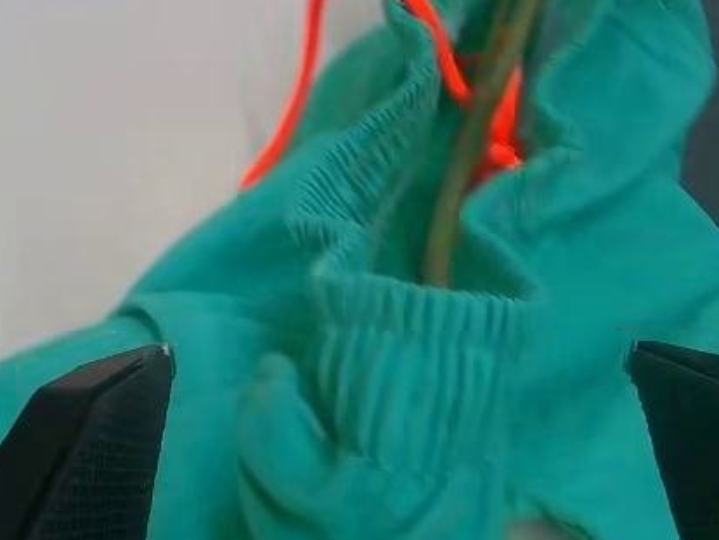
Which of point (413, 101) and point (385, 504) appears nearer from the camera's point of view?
point (385, 504)

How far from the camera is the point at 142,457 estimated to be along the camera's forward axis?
90 mm

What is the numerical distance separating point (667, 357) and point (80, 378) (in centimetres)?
7.8

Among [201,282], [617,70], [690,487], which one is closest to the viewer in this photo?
[690,487]

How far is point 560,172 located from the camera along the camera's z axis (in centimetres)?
18.1

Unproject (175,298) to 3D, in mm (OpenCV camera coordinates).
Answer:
(-38, 6, 139)

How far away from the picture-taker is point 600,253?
186mm

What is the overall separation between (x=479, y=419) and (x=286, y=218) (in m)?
0.061

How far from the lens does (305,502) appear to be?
0.100m

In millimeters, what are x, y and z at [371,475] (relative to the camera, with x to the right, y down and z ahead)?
(2, 31, 102)

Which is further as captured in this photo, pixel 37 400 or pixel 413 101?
pixel 413 101

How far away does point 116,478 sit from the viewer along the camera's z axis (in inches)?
3.13

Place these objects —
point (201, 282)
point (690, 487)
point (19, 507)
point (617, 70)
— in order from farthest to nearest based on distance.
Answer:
point (617, 70), point (201, 282), point (690, 487), point (19, 507)

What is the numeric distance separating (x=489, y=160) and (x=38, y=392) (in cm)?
13.0

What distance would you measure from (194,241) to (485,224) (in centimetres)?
6.8

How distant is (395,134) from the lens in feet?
0.533

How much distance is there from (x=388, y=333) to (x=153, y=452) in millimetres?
39

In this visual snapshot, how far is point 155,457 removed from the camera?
0.312 feet

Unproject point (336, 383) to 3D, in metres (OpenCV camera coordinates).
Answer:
(-0.004, 0.018, 0.106)

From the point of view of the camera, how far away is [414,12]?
184 mm

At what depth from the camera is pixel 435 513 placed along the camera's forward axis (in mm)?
104

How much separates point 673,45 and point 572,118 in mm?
54

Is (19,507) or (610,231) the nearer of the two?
(19,507)
